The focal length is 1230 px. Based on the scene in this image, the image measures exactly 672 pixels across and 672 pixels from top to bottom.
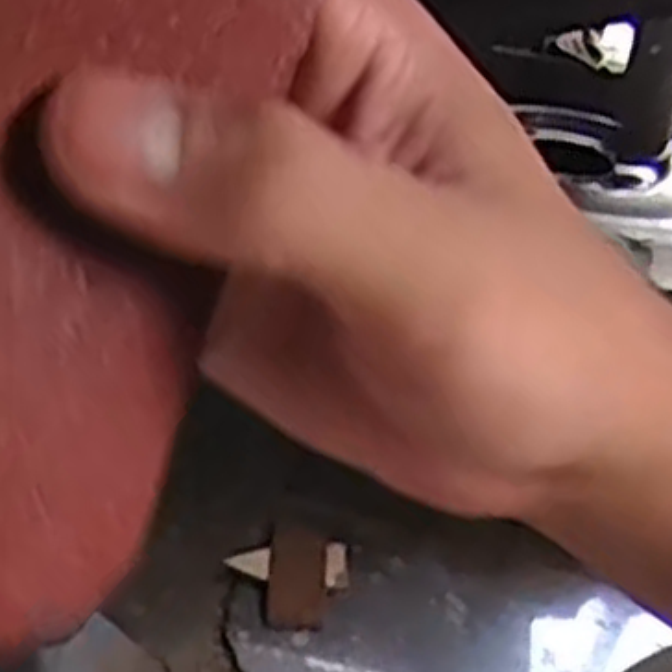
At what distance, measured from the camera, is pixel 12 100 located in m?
0.14

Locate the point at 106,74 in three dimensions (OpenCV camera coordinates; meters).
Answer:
(-0.028, -0.031, 0.147)

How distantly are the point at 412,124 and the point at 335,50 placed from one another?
0.049 feet

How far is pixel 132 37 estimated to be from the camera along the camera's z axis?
0.15 meters

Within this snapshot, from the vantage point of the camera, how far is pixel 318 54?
17.4 cm

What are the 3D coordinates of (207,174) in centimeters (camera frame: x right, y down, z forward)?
(-1.5, -1.9, 14.5)

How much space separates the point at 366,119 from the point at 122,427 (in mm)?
57

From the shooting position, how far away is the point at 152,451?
0.618 feet

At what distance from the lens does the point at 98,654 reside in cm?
81.1

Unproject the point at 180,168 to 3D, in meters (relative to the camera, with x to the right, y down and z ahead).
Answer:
(-0.018, -0.020, 0.144)

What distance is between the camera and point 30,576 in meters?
0.17

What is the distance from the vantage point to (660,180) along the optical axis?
1.42m

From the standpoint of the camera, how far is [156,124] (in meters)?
0.15

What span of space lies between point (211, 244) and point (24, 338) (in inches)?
1.11

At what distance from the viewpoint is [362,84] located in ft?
0.58

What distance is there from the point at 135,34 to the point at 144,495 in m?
0.07
